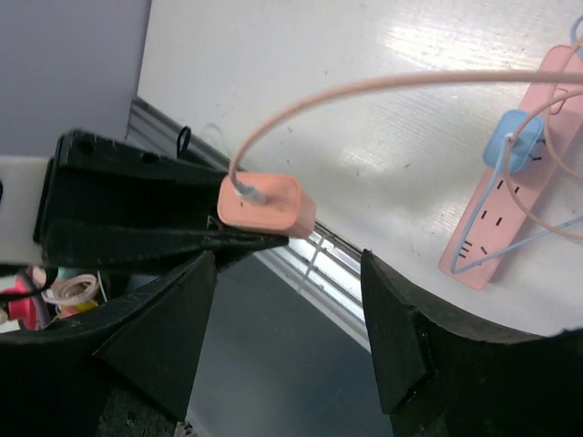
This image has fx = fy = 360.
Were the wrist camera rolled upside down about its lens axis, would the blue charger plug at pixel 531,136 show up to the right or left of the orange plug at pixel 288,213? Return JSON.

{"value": "left"}

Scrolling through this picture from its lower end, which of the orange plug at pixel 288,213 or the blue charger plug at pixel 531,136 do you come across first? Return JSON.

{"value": "the orange plug"}

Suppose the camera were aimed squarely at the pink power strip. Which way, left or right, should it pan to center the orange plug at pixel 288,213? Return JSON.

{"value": "left"}

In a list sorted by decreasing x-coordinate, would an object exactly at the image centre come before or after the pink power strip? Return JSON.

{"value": "after"}

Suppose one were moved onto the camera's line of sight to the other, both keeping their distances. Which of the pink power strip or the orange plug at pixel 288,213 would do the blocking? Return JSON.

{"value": "the orange plug"}

